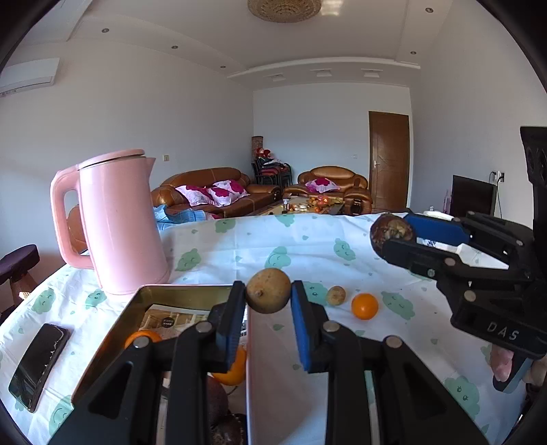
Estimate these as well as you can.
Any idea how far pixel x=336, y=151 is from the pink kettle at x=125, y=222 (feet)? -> 14.2 ft
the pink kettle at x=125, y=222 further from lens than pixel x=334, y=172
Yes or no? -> no
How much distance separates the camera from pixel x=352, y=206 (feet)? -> 10.1 ft
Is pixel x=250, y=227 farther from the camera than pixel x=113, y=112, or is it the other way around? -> pixel x=113, y=112
